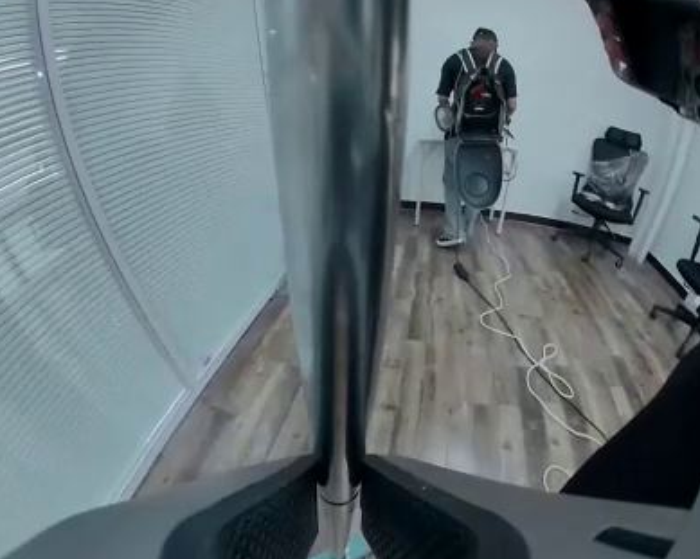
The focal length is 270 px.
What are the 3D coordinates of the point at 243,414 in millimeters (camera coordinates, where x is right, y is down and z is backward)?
(-394, 491, -875)

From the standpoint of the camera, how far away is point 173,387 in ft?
2.74

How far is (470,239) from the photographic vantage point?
211.3 centimetres

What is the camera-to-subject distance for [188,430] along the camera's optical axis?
2.630 ft

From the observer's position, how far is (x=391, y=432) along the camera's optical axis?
814 mm

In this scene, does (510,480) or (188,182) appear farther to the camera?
(188,182)

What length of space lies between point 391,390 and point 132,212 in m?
1.06

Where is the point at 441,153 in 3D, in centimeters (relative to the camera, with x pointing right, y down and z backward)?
(81.9, -114.8, -235.3)

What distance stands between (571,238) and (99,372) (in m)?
3.38

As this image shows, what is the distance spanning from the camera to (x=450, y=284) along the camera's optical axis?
156.6 centimetres

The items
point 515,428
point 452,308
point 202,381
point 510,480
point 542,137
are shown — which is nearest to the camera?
point 510,480

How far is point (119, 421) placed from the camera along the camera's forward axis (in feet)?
1.96

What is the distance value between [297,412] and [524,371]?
0.95 meters

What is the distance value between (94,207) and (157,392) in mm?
630

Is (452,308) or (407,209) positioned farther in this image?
(407,209)

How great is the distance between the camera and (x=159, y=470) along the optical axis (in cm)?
65.6

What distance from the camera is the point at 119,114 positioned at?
0.58m

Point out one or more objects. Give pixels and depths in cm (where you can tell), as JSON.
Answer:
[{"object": "broom", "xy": [337, 139]}, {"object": "floor", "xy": [483, 354], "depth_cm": 109.5}]
